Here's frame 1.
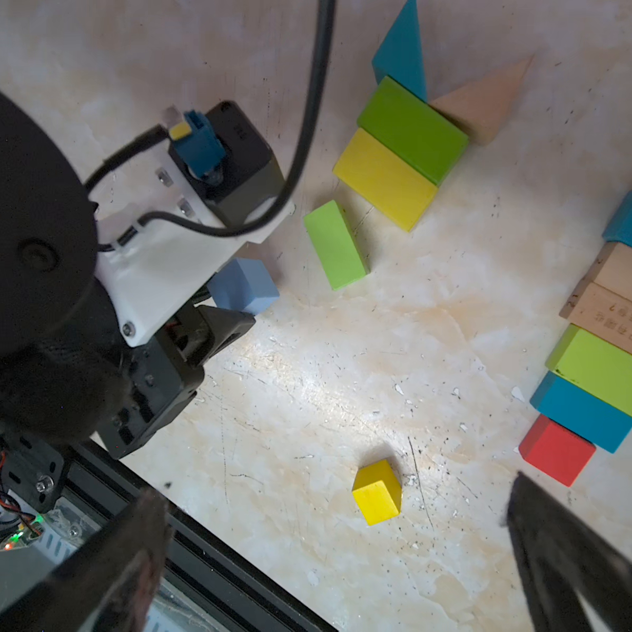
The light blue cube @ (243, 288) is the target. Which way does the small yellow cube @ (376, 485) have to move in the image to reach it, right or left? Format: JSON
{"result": "left"}
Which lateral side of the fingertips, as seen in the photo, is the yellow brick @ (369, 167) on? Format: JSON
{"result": "right"}
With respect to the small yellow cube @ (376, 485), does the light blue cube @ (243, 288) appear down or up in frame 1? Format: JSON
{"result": "up"}
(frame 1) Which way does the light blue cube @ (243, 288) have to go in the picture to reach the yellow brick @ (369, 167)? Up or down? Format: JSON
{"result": "up"}
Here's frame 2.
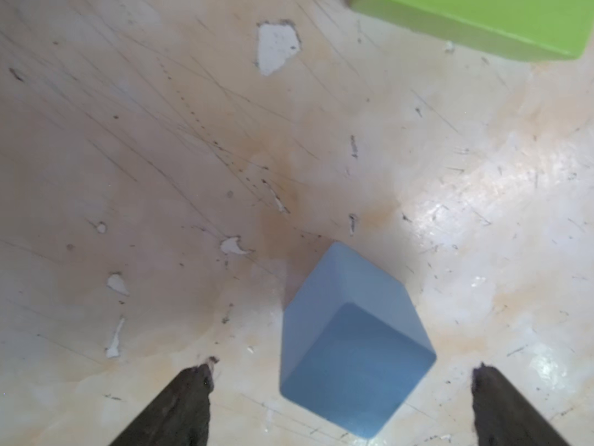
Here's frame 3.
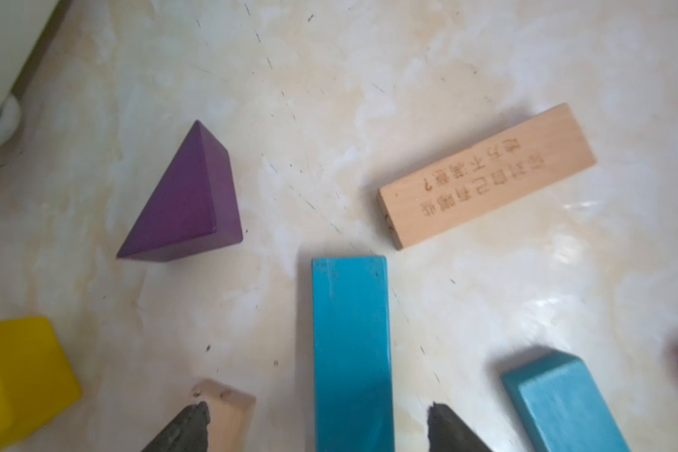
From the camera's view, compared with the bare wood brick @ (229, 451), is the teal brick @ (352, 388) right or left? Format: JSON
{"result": "right"}
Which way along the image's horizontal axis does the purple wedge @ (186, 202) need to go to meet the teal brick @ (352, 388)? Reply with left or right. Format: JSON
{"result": "right"}
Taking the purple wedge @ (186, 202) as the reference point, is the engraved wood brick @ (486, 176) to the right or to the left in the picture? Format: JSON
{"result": "right"}
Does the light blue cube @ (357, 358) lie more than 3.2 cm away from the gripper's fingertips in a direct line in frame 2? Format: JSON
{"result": false}
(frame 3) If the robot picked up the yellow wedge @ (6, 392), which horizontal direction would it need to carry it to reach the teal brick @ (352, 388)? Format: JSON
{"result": "right"}
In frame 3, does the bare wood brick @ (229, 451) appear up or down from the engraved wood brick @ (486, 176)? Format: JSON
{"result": "down"}
